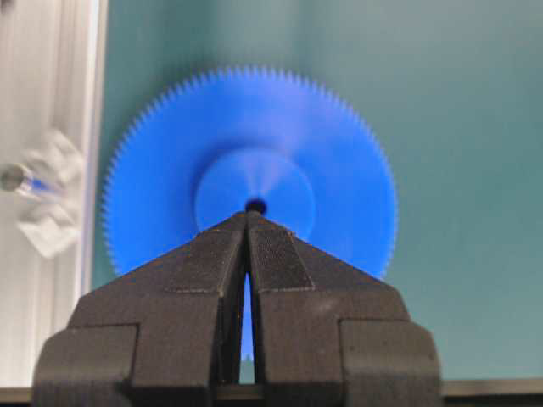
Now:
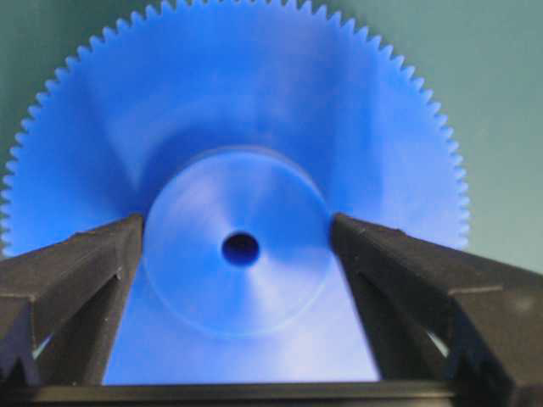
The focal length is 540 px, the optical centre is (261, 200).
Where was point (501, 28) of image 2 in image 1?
[408, 100]
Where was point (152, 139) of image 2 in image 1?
[206, 141]
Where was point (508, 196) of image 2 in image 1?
[423, 201]
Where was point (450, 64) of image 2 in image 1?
[380, 118]
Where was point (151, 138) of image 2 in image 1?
[206, 140]
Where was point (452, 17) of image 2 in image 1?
[380, 92]
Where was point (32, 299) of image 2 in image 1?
on the gripper
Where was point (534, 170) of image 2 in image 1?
[438, 185]
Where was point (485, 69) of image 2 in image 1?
[401, 122]
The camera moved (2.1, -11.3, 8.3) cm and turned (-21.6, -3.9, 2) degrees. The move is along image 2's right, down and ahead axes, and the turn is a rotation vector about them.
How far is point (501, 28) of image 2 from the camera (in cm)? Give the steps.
In image 1: (408, 100)
Lens distortion: small
Without the rotation = (408, 100) rotated by (21.6, 3.9, -2) degrees = (468, -152)
Parallax in y = -152 - 28 = -180 px
Pixels from centre = -152 - 200 = -352 px
Depth = (focal length * move down - pixels from centre * move ahead) / parallax = (540 * (-11.3) - (-352) * 8.3) / (-180) = (-6102 - (-2921.6)) / (-180) = -3180.4 / (-180) = 17.7 cm
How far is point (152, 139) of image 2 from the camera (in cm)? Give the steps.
In image 1: (206, 141)
Lens distortion: small
Without the rotation = (206, 141) rotated by (21.6, 3.9, -2) degrees = (233, -83)
Parallax in y = -83 - 139 = -222 px
Pixels from centre = -83 - 200 = -283 px
Depth = (focal length * move down - pixels from centre * move ahead) / parallax = (540 * (-11.3) - (-283) * 8.3) / (-222) = (-6102 - (-2348.9)) / (-222) = -3753.1 / (-222) = 16.9 cm
